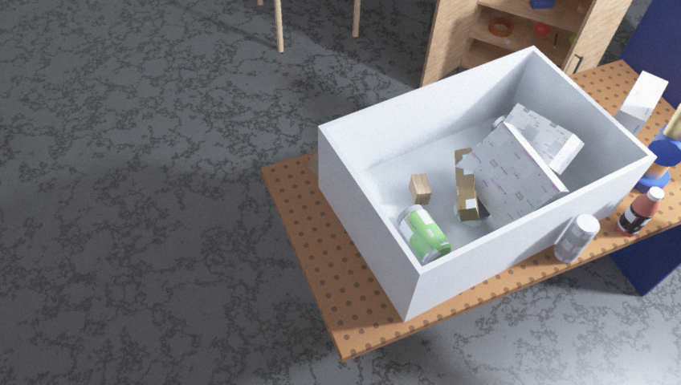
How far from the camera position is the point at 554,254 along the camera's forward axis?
1.252m

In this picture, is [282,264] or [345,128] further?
[282,264]

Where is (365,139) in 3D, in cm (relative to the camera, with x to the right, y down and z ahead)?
(5.9, -12.4, 127.7)

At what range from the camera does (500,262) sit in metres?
1.168

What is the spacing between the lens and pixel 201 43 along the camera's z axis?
2600mm

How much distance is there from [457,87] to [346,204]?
1.305ft

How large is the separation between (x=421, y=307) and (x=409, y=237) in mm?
163

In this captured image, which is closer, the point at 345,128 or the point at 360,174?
the point at 345,128

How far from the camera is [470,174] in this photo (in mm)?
1266

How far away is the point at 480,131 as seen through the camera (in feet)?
4.824

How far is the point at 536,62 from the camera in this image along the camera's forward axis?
1.345 meters

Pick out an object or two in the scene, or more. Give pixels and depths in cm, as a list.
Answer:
- can (576, 237): 116.3 cm
- box (466, 189): 123.8 cm
- jar (423, 233): 119.2 cm

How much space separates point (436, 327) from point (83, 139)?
5.197ft

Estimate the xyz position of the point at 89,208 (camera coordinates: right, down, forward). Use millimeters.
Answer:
(-939, 62, 2035)

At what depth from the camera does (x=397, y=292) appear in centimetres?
111.3

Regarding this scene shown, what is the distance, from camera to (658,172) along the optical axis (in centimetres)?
132.9

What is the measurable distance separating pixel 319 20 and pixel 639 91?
177.7 centimetres

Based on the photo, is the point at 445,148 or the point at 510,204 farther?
the point at 445,148
